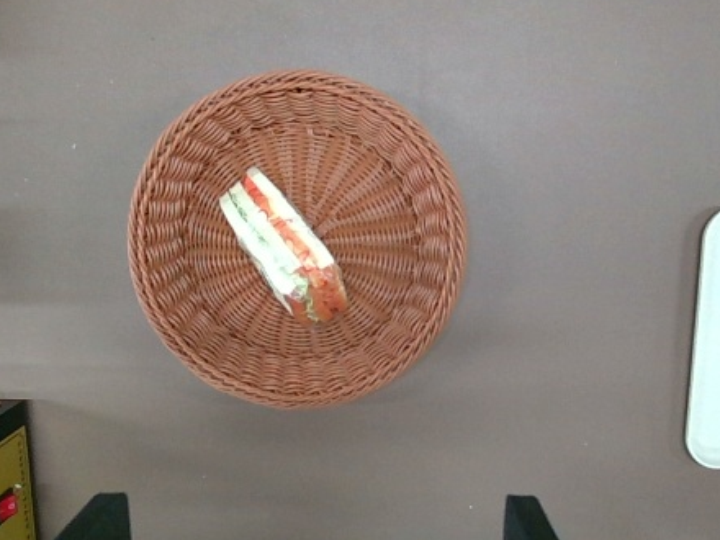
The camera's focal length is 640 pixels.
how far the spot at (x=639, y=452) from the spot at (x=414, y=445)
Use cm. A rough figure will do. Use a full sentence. The direct distance between the spot at (x=639, y=452) and the spot at (x=414, y=445) works out to 23 cm.
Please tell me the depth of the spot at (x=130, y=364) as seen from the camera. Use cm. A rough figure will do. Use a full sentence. The spot at (x=130, y=364) appears at a camera distance of 62 cm.
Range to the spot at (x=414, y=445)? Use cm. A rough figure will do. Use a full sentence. The distance from the camera to the spot at (x=414, y=445) is 63 cm.
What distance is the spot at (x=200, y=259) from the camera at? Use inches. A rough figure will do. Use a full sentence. The spot at (x=200, y=259) appears at a camera distance of 24 in.
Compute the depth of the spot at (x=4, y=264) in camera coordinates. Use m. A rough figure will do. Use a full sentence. The spot at (x=4, y=264) has a depth from the camera of 0.61 m.
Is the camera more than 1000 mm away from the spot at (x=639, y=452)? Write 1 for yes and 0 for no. 0
